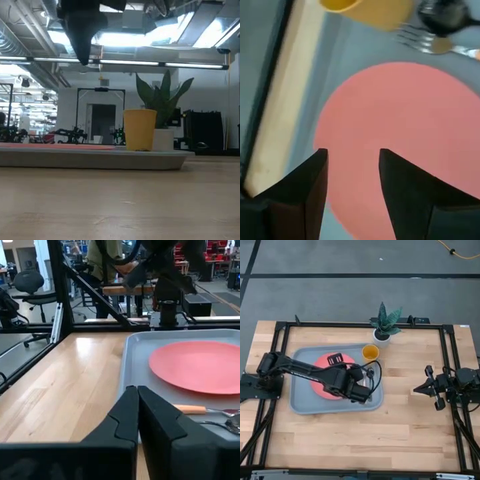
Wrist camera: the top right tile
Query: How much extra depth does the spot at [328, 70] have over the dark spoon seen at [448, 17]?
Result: 4.1 inches.
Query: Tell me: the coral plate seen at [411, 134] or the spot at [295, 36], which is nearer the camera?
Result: It looks like the coral plate seen at [411, 134] is nearer.
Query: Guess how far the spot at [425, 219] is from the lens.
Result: 2.5 inches, roughly.
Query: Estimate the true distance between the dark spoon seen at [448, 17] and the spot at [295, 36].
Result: Around 10.4 inches.
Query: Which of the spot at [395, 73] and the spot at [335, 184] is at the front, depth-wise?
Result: That's the spot at [395, 73].
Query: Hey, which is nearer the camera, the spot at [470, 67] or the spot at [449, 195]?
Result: The closer one is the spot at [449, 195].
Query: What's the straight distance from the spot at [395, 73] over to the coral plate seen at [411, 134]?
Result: It's about 3.1 inches.
